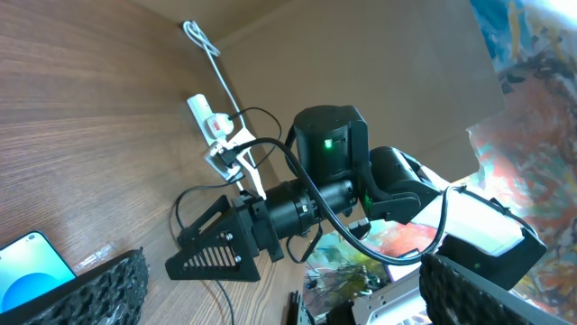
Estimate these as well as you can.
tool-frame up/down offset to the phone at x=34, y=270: 0.100 meters down
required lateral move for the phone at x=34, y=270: left
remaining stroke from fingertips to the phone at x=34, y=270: 0.092 meters
